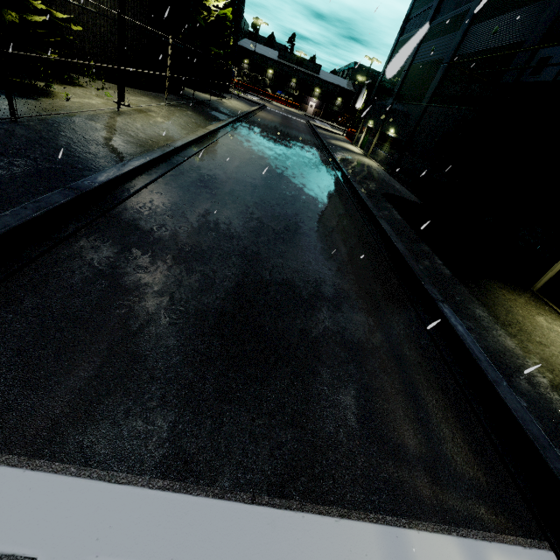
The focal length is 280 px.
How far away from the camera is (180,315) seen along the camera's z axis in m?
3.86

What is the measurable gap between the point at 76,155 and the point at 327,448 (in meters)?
9.06

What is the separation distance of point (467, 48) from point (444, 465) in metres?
23.8

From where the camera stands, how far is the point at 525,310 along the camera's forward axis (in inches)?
309

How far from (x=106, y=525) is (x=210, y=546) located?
0.77 metres

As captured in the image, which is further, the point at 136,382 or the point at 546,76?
the point at 546,76

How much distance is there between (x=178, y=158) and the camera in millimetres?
9117

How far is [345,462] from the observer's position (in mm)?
2945

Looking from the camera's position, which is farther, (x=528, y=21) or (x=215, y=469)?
(x=528, y=21)

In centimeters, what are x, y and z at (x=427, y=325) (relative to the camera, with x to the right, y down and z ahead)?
(295, 90, 560)

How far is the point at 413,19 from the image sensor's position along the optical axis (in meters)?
28.2

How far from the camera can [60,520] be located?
1981 mm

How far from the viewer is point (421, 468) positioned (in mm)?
3160

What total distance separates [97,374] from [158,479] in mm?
1228

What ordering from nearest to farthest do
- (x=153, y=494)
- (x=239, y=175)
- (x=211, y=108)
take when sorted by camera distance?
(x=153, y=494)
(x=239, y=175)
(x=211, y=108)

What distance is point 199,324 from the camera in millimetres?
3838

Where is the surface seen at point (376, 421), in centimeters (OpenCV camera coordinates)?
(120, 176, 348)

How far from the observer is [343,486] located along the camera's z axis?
9.04 feet

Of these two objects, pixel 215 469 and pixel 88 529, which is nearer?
pixel 88 529

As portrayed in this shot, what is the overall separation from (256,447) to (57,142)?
9064mm

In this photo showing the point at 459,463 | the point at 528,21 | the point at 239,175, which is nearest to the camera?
the point at 459,463

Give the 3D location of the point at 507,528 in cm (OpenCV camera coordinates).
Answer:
(237, 259, 293)

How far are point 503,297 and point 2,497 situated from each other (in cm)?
1052
